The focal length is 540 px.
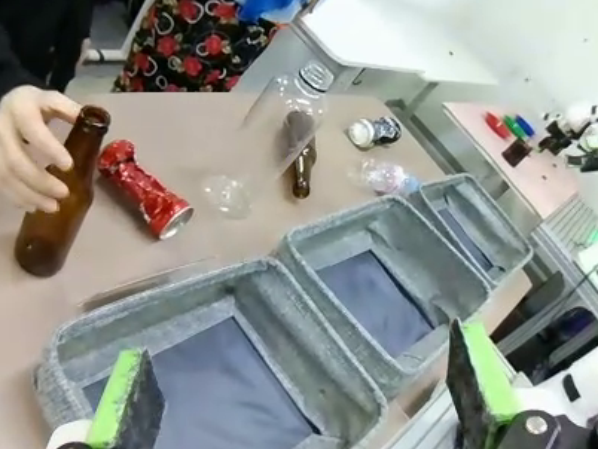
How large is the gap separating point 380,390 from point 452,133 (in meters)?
3.29

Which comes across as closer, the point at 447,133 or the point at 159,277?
the point at 159,277

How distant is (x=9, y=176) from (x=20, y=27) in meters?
0.38

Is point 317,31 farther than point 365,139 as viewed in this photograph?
Yes

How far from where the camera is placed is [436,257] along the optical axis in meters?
0.80

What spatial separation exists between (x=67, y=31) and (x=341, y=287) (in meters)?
0.54

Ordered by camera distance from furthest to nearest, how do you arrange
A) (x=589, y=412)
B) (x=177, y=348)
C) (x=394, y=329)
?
(x=589, y=412)
(x=394, y=329)
(x=177, y=348)

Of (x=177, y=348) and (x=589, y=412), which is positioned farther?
(x=589, y=412)

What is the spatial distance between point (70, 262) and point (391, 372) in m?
0.36

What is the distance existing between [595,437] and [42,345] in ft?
1.54

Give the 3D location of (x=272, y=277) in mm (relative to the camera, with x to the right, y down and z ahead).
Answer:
(-28, 58, 587)

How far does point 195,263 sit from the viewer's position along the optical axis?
62.2 cm

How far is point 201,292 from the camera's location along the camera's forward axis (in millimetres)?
548

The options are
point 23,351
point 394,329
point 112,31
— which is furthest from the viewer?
point 112,31

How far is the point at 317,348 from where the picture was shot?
0.57 metres

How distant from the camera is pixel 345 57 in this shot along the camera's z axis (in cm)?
140.0

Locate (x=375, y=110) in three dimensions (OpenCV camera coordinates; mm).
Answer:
(184, -271, 1261)

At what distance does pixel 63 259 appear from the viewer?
489mm

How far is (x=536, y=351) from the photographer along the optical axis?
242.5 cm

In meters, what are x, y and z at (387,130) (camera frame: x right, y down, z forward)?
(0.186, -0.197, 1.107)

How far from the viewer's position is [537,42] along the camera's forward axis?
3302mm

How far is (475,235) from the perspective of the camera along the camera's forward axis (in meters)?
1.09

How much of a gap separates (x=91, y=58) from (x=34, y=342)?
2.07 meters
